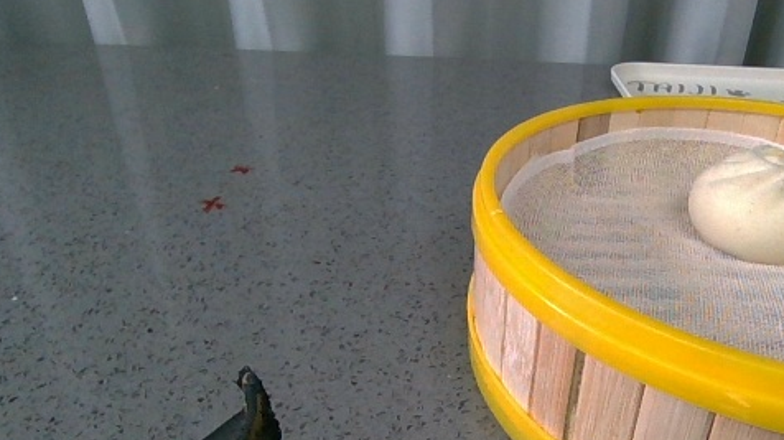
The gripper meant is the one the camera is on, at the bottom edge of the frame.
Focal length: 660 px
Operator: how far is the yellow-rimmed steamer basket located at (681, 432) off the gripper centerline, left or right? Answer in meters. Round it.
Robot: 0.04 m to the right or so.
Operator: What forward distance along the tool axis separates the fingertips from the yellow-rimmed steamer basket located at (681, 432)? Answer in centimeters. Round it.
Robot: Roughly 5 cm.
